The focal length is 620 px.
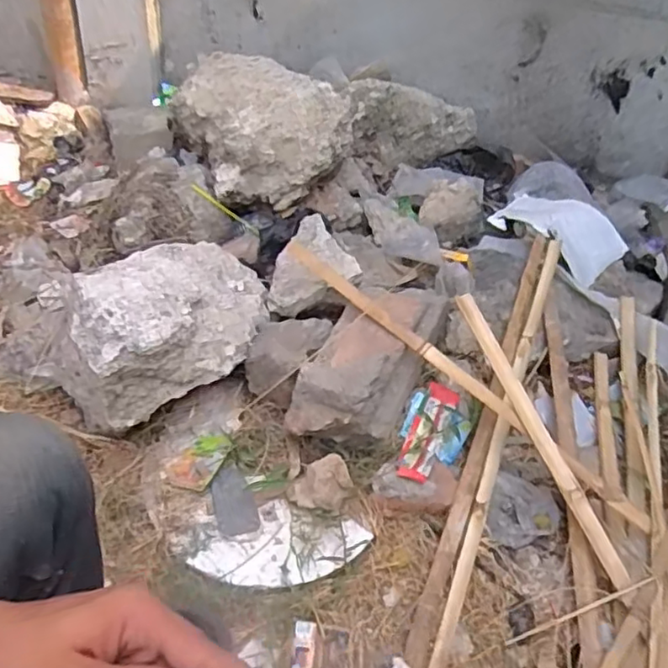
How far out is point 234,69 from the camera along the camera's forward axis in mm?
1300

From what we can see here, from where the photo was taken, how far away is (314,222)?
3.788 ft

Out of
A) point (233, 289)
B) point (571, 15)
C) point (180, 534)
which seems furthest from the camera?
point (571, 15)

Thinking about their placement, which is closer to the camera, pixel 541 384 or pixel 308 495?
pixel 308 495

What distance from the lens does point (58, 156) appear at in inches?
55.58

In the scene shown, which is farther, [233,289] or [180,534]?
[233,289]

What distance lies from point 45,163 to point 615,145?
53.05 inches

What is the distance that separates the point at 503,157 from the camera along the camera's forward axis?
150.3cm

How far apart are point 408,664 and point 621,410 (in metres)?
0.580

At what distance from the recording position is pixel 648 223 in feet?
4.826

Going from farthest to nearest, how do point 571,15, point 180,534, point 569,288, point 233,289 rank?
point 571,15, point 569,288, point 233,289, point 180,534

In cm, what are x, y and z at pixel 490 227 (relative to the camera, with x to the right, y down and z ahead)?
(34.9, -23.8, 139.6)

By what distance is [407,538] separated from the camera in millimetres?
916

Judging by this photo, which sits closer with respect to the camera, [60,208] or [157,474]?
[157,474]

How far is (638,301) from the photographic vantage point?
4.059 feet

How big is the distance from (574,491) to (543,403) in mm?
209

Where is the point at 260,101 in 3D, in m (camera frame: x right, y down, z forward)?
(-0.144, -0.454, 1.217)

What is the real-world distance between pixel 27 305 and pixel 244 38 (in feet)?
2.726

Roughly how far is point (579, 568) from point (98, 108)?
144.7 centimetres

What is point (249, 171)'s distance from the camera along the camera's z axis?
1.199 metres

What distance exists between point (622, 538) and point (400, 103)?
1.033m

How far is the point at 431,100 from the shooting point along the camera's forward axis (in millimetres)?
1463

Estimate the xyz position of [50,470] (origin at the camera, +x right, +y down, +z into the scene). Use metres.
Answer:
(-0.191, 0.092, 0.421)
